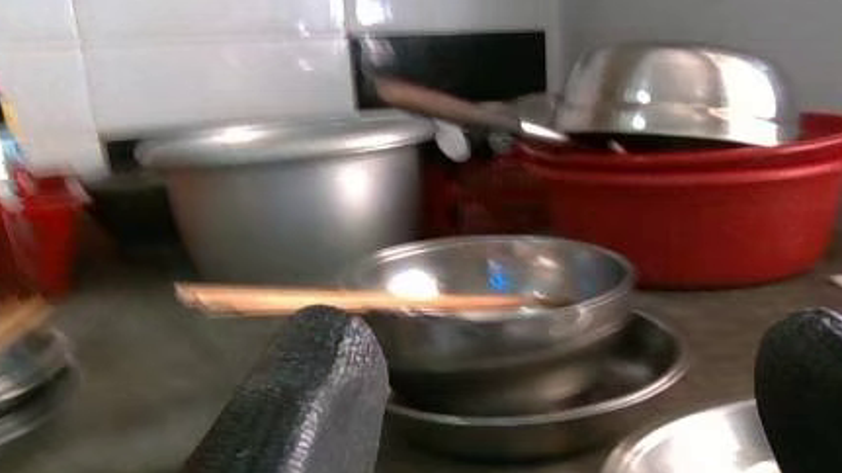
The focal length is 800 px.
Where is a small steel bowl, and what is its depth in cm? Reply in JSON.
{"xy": [633, 88], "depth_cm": 60.5}
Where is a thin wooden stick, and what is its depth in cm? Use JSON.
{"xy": [8, 321], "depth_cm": 43.3}
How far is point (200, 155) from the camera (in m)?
0.568
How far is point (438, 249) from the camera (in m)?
0.457
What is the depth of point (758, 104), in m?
0.589
